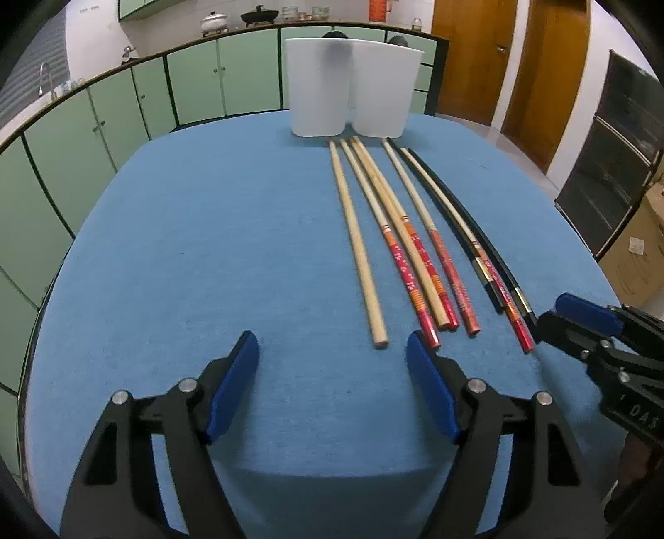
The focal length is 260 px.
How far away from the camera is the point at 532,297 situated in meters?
0.15

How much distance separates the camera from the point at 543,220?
21.0cm

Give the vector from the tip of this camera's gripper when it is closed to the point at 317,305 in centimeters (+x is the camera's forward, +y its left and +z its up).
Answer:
(1.1, 0.9, 1.6)

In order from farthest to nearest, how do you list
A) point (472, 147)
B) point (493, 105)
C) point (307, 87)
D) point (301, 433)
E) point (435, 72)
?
point (493, 105) → point (435, 72) → point (472, 147) → point (307, 87) → point (301, 433)

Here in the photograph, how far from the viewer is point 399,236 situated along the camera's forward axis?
0.18 metres

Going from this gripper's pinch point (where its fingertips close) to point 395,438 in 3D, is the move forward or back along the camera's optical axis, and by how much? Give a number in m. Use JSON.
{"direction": "back", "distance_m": 0.032}

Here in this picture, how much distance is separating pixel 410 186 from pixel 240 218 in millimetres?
146

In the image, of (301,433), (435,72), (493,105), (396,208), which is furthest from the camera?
(493,105)

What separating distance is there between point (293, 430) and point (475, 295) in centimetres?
13.4

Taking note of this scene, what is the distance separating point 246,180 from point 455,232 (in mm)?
188

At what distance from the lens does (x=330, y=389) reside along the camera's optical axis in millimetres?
113

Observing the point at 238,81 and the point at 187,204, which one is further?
the point at 238,81

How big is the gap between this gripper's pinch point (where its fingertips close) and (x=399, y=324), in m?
0.04

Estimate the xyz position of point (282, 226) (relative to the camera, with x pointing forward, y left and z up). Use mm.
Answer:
(180, 37, 34)

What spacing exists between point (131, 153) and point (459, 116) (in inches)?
119.30

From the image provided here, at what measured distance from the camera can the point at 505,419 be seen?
0.06m

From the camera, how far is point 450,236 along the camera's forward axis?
18.0cm

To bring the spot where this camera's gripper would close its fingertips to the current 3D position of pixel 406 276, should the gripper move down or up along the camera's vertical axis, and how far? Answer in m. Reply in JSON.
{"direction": "up", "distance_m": 0.032}

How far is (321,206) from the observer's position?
19.5 cm

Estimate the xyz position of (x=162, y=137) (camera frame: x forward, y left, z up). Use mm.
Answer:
(314, 287, 227)

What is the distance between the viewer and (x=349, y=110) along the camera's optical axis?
10.89 inches

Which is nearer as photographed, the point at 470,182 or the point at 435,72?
the point at 470,182

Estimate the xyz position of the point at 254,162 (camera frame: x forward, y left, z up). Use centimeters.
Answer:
(23.9, 8.2, 11.4)

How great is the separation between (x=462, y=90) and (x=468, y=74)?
0.687 feet

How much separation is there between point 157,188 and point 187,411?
0.25 m

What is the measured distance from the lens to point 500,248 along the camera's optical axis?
0.579 feet

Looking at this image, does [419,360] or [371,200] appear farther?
[371,200]
